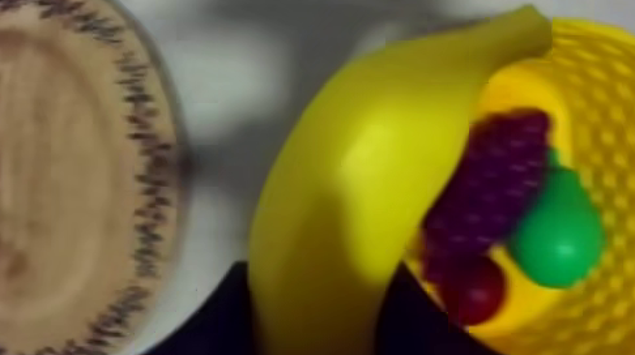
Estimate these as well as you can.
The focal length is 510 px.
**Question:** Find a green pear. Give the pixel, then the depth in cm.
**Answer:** [555, 235], 29 cm

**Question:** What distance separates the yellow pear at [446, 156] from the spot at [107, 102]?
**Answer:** I don't see the yellow pear anywhere in the frame.

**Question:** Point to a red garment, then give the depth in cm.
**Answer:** I can't find the red garment in this picture.

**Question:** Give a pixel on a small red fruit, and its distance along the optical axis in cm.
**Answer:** [473, 290], 29 cm

